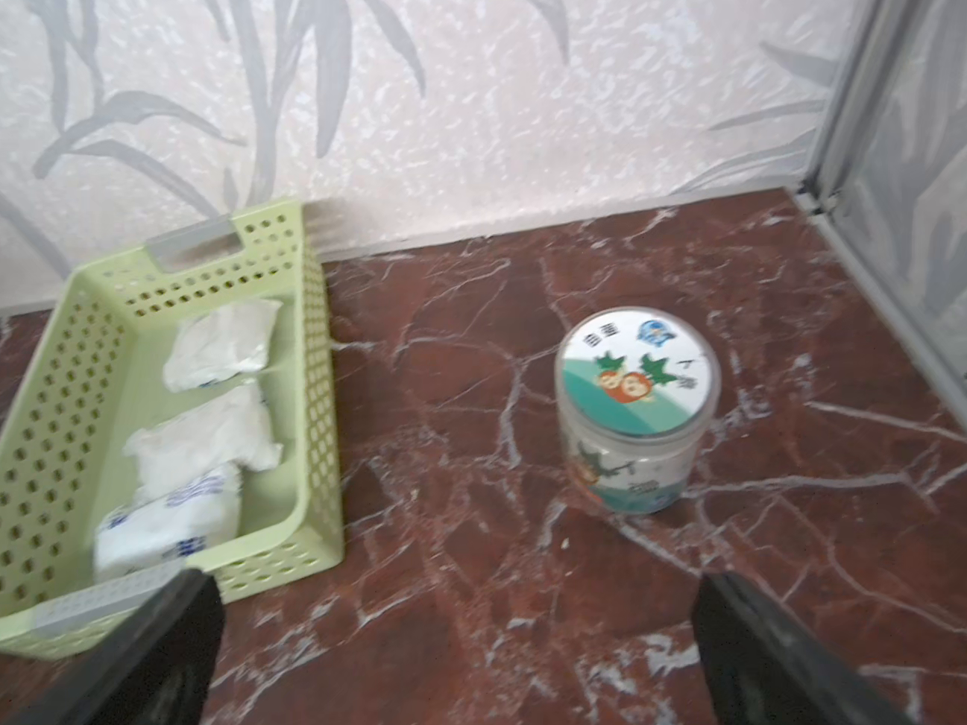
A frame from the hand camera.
The printed jar measures eight centimetres across.
Looking through the camera, the green perforated basket is about forty-six centimetres away.
The printed jar appears at a camera distance of twenty-seven centimetres.
